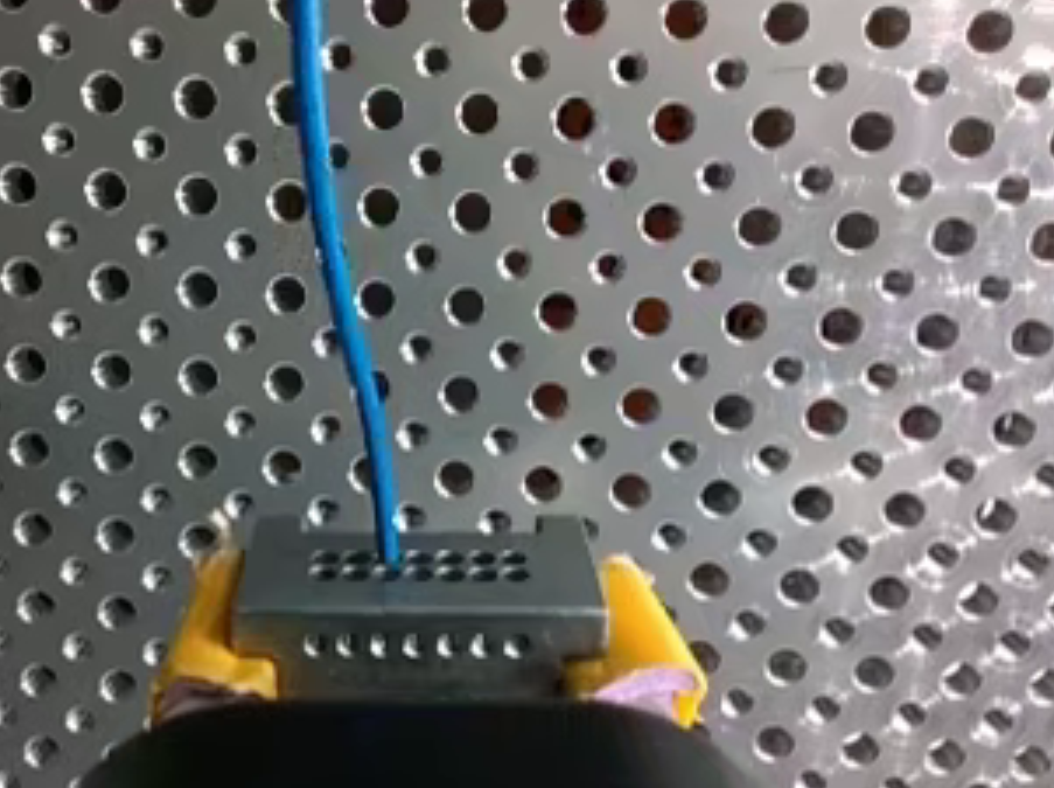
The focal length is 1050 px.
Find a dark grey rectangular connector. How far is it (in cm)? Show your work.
Pixel: (463, 625)
Edge pixels: (236, 609), (604, 609)
Apparent span = 604 - 236 = 368 px
Physical span ~ 4.0 cm
Distance = focal length * physical span / apparent span = 1050 * 4.0 / 368 = 11.4 cm
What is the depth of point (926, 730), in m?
0.25
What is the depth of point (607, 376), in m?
0.23
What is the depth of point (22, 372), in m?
0.25
